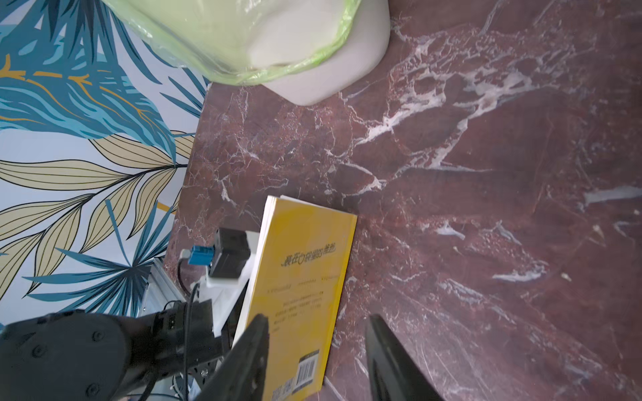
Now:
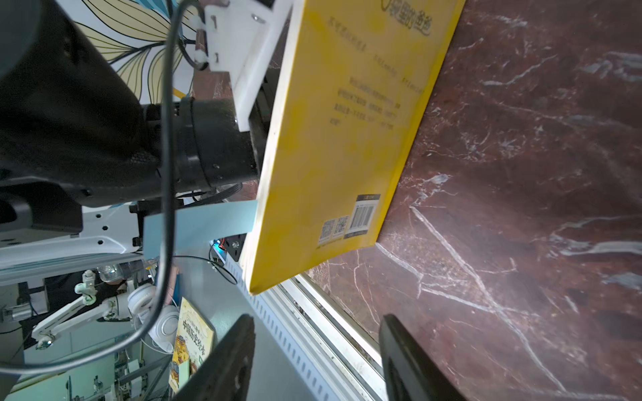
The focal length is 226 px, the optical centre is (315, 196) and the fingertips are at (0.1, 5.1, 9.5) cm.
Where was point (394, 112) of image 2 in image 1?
[319, 297]
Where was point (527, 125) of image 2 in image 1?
[417, 312]
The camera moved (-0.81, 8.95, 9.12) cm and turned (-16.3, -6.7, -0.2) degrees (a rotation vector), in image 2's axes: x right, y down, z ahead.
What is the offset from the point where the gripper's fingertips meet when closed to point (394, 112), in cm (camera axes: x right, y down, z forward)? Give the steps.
In image 1: (319, 297)
Lens distortion: small, but non-square pixels can throw off triangulation
Depth ≈ 16.6 cm
Right of the camera ≈ 5.8 cm
Down from the camera ≈ -5.8 cm
From the fingertips = (right, down, depth) − fingertips = (5.8, -5.8, 16.6) − (0.1, 5.1, 9.5) = (5.7, -10.9, 7.1) cm
If I closed now, would that point be between the fingertips? no
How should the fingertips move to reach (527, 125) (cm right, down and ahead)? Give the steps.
In image 1: (417, 312)
Lens distortion: small, but non-square pixels can throw off triangulation
Depth ≈ 15.2 cm
Right of the camera ≈ 14.3 cm
Down from the camera ≈ -4.5 cm
From the fingertips = (right, down, depth) − fingertips = (14.3, -4.5, 15.2) − (0.1, 5.1, 9.5) = (14.2, -9.6, 5.7) cm
If I closed now, would that point be between the fingertips? no
